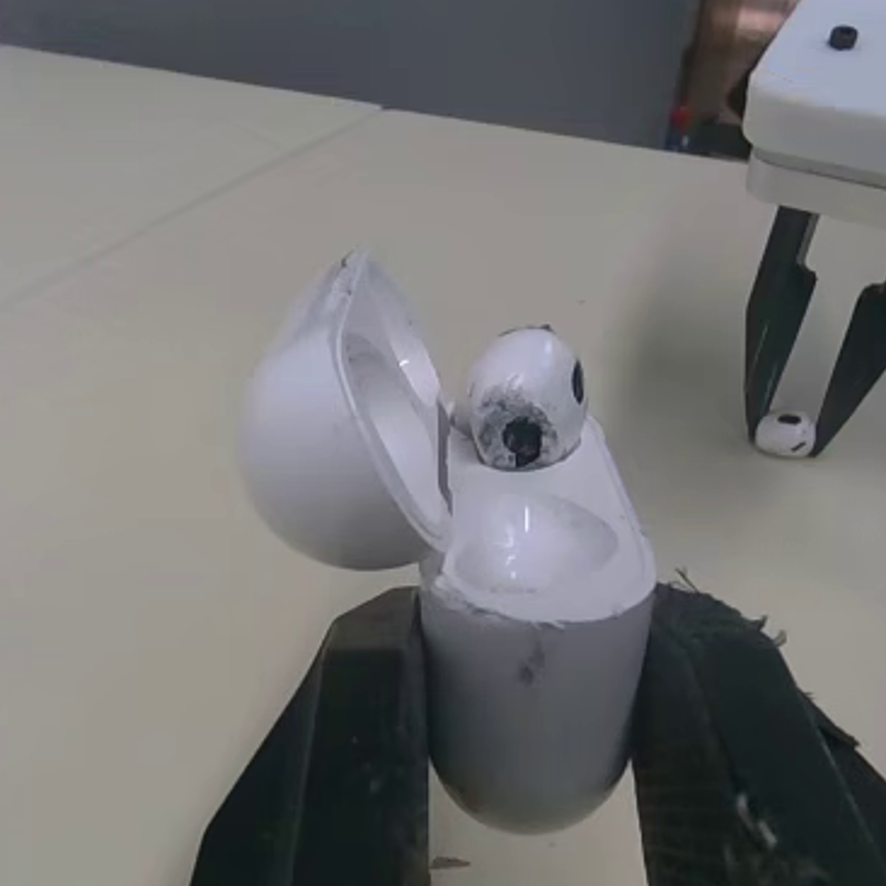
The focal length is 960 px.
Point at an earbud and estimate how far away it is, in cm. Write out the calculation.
Pixel: (526, 405)
Endpoints: (526, 330), (526, 468)
Apparent size = 468 - 330 = 138 px
Real size ≈ 1.3 cm
Depth = focal length · real size / apparent size = 960 · 1.3 / 138 = 9.0 cm
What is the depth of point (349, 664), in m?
0.07
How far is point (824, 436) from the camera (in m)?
0.28
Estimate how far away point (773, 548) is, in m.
0.25
